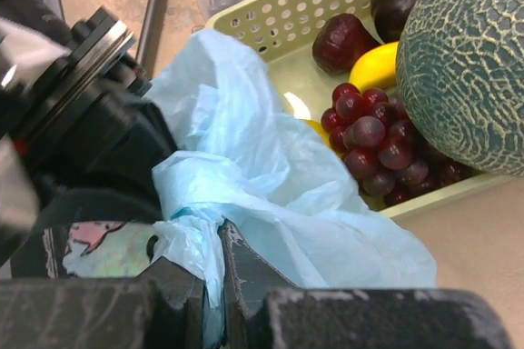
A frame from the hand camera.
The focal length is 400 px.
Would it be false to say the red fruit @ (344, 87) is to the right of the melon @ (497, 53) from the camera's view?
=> Yes
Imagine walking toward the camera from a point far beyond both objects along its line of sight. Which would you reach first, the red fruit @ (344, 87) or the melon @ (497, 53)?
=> The red fruit
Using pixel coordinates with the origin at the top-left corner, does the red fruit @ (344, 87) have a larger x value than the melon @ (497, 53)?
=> No
